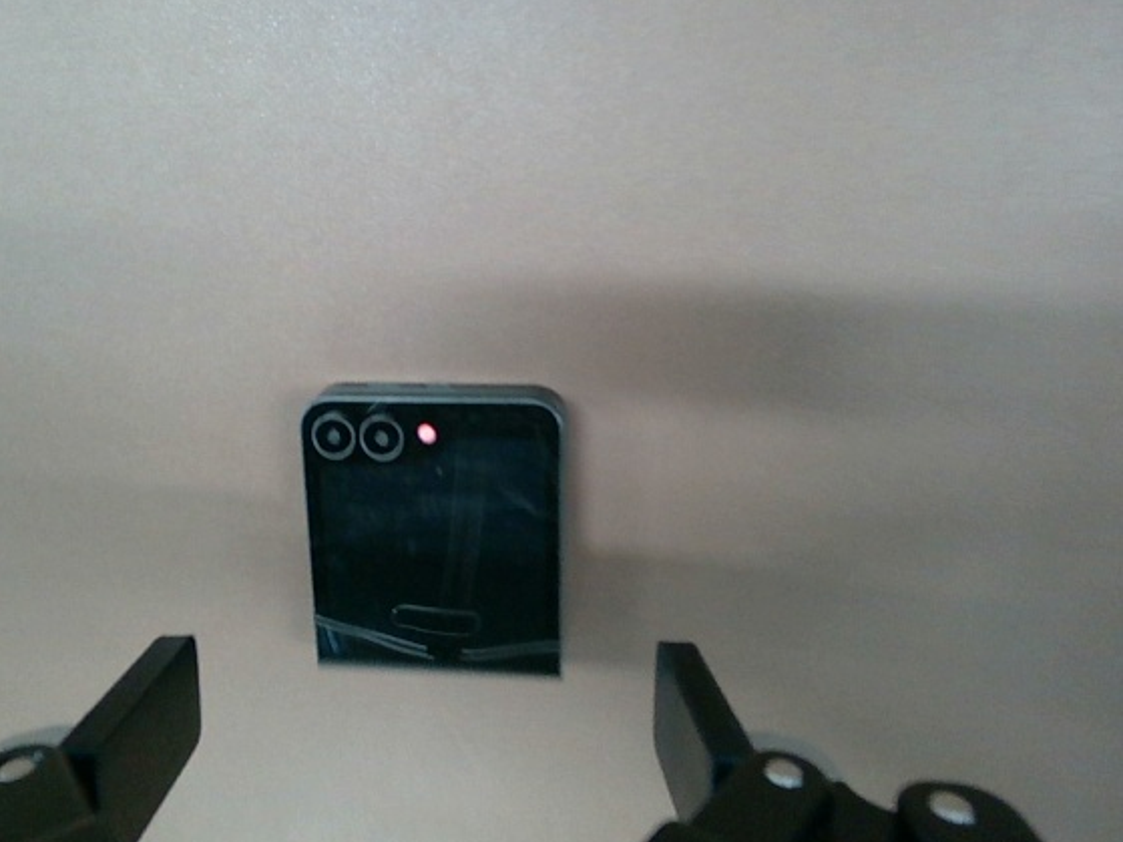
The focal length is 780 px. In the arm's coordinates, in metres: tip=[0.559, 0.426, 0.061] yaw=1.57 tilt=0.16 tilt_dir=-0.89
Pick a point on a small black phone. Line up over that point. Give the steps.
Small black phone: at (432, 527)
Where the gripper would land: (467, 553)
Gap right in the picture ≈ -0.009 m
Gap up in the picture ≈ 0.007 m
Picture right, in the arm's axes = (cos(yaw), sin(yaw)) = (cos(1.57), sin(1.57)) = (0.001, 1.000)
Picture up, in the arm's axes = (-sin(yaw), cos(yaw)) = (-1.000, 0.001)
Move = gap right × picture right + gap up × picture up = -0.009 × (0.001, 1.000) + 0.007 × (-1.000, 0.001) = (-0.007, -0.009) m
Goal = tip + move = (0.559, 0.426) + (-0.007, -0.009) = (0.552, 0.417) m
Length of the move = √((-0.007)² + (-0.009)²) = 0.011 m
Already lined up (within 0.02 m)? 0.011 < 0.02, so yes
